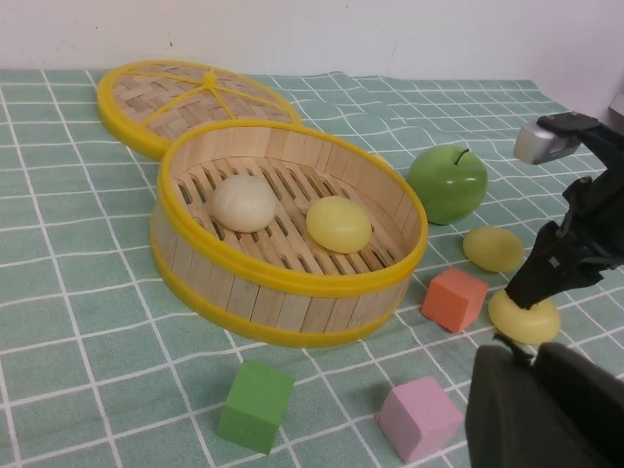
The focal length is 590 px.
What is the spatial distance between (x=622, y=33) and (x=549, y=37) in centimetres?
20.0

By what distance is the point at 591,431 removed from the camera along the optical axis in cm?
9.0

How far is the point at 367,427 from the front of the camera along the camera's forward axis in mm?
384

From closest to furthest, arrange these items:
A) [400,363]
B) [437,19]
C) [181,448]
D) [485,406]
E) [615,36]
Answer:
[485,406]
[181,448]
[400,363]
[437,19]
[615,36]

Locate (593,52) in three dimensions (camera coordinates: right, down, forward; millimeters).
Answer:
(533, -344, 1139)

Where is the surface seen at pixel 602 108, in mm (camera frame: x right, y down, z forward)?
(619, -267, 1282)

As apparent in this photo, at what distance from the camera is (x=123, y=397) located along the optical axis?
0.350 m

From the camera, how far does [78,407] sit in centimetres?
33.7

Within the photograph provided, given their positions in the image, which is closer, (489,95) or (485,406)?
(485,406)

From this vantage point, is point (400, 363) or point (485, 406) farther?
point (400, 363)

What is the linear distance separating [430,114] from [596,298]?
1.225 ft

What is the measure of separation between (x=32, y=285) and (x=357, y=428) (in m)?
0.239

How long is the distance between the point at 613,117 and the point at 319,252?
3.503 feet

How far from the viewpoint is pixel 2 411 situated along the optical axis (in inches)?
12.69

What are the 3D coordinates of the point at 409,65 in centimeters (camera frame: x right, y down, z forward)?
(15.2, -26.3, 92.8)

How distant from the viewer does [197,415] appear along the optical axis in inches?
13.98

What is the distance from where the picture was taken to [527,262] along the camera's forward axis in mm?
476

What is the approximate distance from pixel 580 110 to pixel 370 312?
101.4 centimetres

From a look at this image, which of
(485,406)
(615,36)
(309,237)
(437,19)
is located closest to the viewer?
(485,406)

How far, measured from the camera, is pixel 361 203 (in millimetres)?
548

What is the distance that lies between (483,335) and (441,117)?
44.9 centimetres

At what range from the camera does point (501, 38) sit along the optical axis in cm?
99.2

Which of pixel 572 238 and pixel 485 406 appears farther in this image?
pixel 572 238
